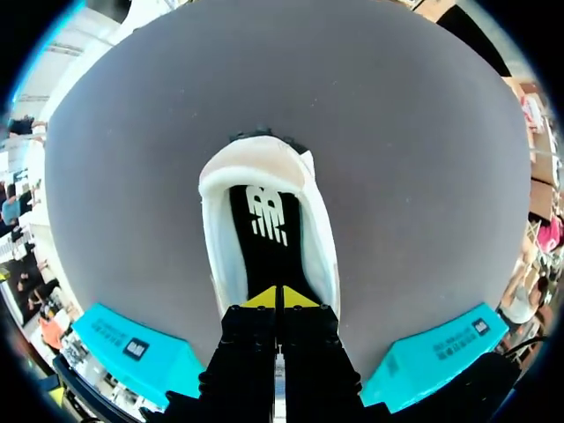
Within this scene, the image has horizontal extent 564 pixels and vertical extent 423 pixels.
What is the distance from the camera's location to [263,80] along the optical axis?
166 mm

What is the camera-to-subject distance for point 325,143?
0.592ft

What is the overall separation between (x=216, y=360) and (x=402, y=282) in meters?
0.262

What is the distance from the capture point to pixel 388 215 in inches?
7.66

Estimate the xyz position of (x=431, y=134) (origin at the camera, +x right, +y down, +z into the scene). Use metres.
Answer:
(0.196, -0.106, 0.165)

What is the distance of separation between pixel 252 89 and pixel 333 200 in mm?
153

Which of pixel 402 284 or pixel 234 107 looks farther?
pixel 402 284

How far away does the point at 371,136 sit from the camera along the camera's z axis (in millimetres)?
175

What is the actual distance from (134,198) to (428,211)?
1.335 feet

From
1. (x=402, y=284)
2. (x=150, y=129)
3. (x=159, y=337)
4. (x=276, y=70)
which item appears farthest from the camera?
(x=159, y=337)

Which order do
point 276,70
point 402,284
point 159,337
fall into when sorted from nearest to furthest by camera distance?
point 276,70, point 402,284, point 159,337

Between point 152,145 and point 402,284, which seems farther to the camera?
point 402,284

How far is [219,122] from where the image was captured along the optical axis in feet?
0.591

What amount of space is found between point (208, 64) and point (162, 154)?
5.06 inches

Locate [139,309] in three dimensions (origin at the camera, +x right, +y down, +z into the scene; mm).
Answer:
(-294, 196, 269)

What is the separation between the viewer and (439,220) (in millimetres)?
191

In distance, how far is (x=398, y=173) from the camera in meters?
0.182

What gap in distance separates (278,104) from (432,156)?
0.662 feet

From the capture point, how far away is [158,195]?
204mm

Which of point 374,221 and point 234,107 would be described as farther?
point 374,221

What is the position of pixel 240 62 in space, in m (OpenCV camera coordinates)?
(-0.047, -0.181, 0.160)

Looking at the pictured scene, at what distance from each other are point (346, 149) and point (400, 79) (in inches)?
5.30

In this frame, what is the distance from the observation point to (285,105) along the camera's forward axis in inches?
6.81
